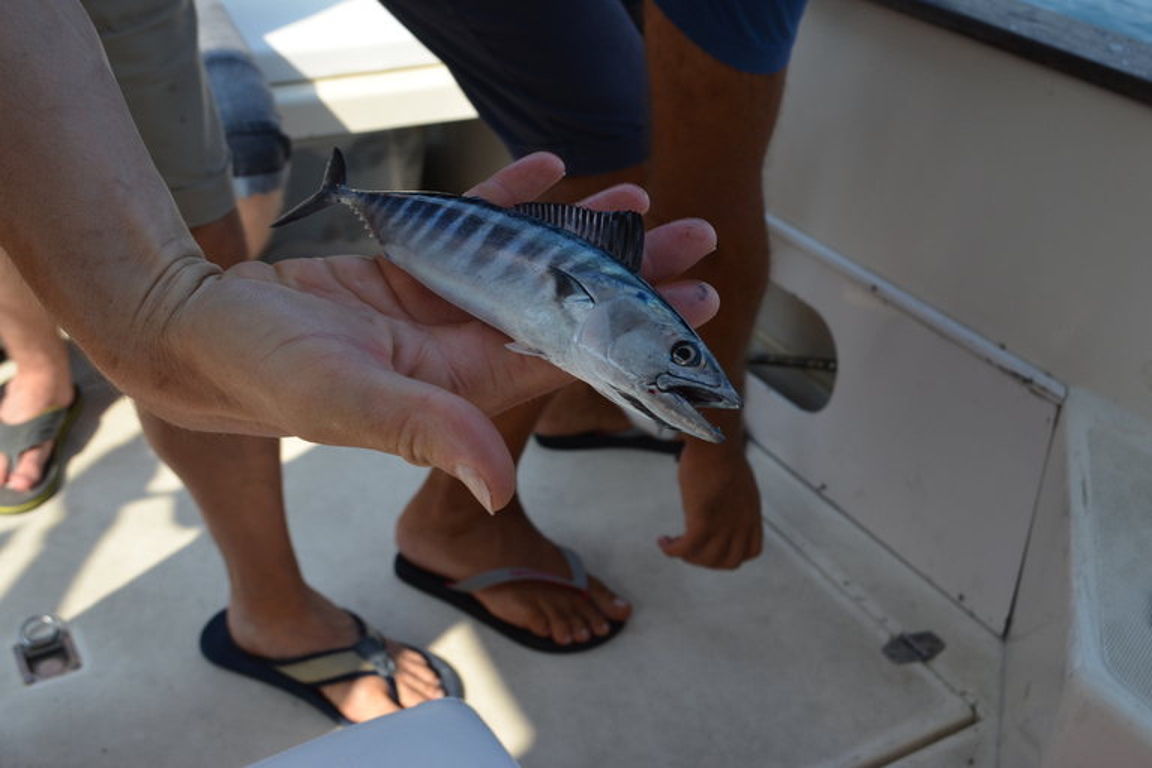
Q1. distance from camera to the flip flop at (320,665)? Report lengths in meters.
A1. Approximately 1.42 meters.

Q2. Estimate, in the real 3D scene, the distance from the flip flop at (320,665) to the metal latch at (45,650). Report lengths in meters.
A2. Approximately 0.28 meters.

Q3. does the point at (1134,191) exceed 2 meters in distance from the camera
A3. Nope.

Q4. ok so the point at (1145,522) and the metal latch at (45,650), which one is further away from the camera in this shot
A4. The metal latch at (45,650).

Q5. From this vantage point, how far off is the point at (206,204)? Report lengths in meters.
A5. Approximately 1.36 meters.

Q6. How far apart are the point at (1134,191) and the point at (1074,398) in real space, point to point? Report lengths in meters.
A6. Approximately 0.20 meters.

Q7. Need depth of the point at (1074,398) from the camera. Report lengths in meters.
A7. Approximately 1.37 meters.

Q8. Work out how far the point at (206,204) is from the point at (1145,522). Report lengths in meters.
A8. Approximately 0.87 meters.

